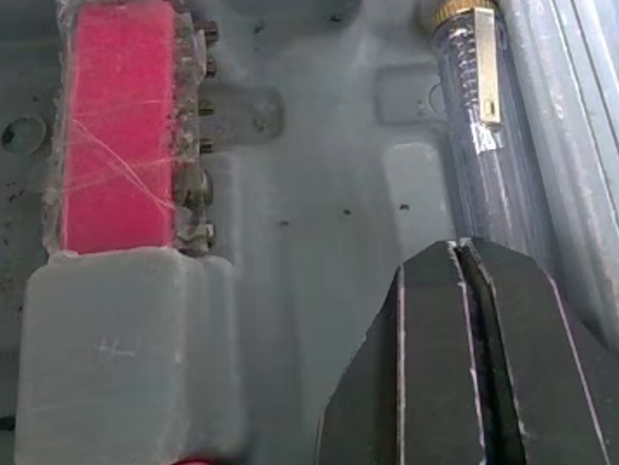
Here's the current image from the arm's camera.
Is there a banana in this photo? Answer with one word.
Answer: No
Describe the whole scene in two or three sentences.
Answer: A close view looks down on a grey, molded plastic surface with a few dark specks on it. On the left is a bright pink strip in a scuffed clear case with metal pieces along its side, partly covered by a cloudy plastic section. On the right, a clear tube with a gold-colored top and a clip lies near the dark gripper, which reaches in from the bottom.
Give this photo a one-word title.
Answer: Toolbox
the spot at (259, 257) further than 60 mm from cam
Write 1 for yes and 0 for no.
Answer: 1
